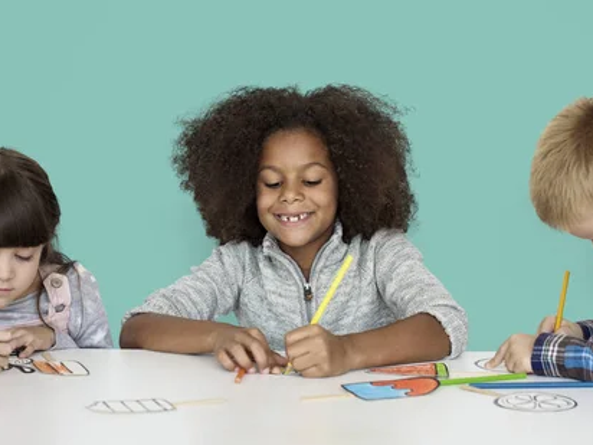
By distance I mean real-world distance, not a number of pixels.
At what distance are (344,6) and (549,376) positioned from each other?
1.14 m

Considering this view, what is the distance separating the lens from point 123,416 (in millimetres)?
993

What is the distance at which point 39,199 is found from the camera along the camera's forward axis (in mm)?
1531

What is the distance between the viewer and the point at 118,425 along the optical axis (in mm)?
961

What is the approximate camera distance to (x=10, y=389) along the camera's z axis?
113cm

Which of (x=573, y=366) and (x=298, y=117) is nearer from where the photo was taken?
(x=573, y=366)

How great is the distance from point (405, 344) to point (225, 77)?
1.01m

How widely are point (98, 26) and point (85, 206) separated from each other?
0.38 metres

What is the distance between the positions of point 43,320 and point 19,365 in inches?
12.2

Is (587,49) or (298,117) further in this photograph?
(587,49)

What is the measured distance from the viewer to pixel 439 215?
6.98ft

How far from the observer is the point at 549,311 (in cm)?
218

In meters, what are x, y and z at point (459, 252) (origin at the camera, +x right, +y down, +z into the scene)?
(0.34, 0.06, 2.16)

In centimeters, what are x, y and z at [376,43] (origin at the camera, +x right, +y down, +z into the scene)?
(17, -37, 212)

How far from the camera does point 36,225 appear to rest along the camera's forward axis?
151 centimetres

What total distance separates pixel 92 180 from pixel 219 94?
38 cm

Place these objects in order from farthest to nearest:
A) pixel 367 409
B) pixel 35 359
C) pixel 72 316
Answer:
pixel 72 316
pixel 35 359
pixel 367 409

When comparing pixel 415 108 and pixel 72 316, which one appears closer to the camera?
pixel 72 316

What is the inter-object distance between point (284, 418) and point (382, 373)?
0.25 m

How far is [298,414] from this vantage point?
3.33 feet

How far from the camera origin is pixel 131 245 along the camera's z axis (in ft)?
7.15

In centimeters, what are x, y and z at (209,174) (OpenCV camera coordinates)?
(-15, -8, 171)

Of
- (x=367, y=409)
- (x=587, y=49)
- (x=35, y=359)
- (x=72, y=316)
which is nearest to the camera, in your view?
(x=367, y=409)
